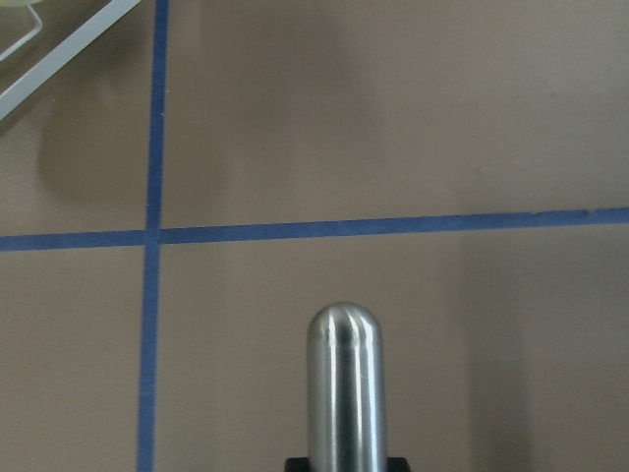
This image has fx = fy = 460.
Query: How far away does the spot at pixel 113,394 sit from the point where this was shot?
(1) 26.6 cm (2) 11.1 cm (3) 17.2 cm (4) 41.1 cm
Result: 1
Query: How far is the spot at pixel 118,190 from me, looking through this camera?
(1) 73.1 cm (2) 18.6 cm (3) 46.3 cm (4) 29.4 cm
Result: 4
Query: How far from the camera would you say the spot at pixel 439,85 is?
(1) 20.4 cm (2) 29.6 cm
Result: 2
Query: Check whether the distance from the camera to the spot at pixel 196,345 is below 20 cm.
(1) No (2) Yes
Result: 1
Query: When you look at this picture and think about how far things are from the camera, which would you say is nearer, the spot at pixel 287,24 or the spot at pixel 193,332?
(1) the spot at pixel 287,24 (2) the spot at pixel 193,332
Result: 2
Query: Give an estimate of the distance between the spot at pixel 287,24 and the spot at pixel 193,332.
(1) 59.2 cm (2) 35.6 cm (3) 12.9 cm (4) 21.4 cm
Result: 4
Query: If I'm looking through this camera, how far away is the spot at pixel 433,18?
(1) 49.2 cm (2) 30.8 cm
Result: 2
